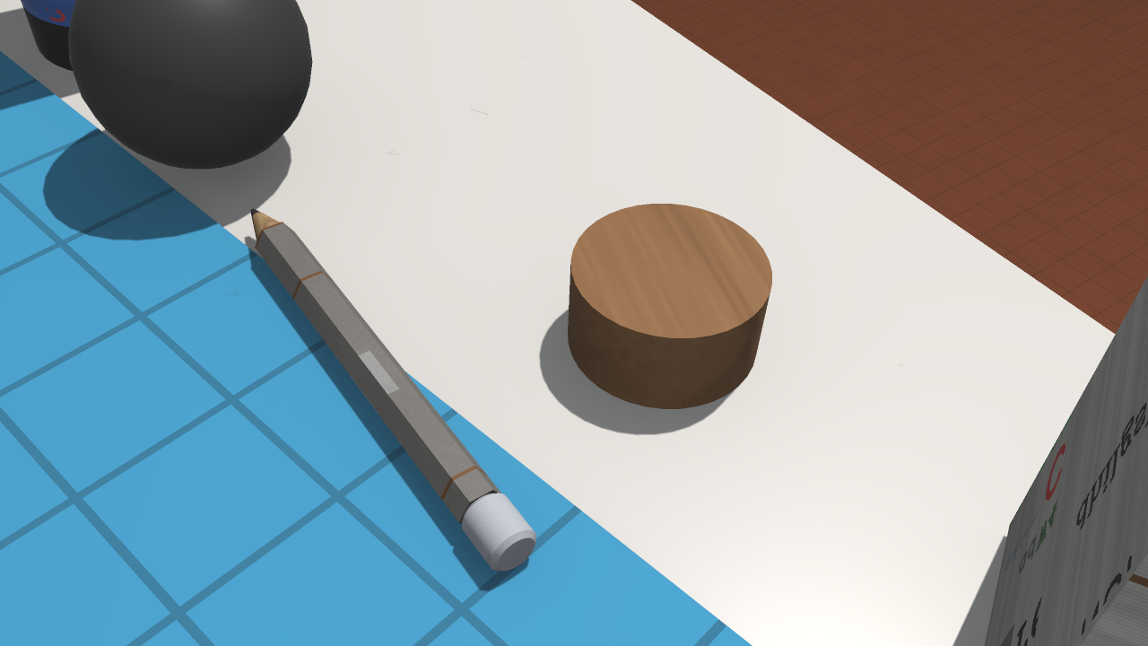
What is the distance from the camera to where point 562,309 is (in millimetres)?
250

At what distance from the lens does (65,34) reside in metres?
0.30

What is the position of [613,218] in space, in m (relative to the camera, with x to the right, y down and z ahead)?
(0.009, -0.023, 0.240)

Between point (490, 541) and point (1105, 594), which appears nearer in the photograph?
point (1105, 594)

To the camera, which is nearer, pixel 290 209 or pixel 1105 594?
pixel 1105 594

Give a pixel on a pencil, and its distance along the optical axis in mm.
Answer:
(397, 400), 213 mm

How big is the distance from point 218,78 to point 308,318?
6.0 centimetres

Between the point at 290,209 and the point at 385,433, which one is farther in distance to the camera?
the point at 290,209

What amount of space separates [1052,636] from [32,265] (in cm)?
22.6

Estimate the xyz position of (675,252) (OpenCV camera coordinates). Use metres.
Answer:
(0.022, -0.015, 0.232)

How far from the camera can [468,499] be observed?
0.647 ft

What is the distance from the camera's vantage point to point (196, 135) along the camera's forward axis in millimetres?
251

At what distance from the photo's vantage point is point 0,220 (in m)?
0.26

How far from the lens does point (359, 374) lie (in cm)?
22.1

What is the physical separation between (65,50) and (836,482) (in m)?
0.25

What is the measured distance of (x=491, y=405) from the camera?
228mm

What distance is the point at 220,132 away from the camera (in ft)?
0.83

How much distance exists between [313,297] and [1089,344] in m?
0.18
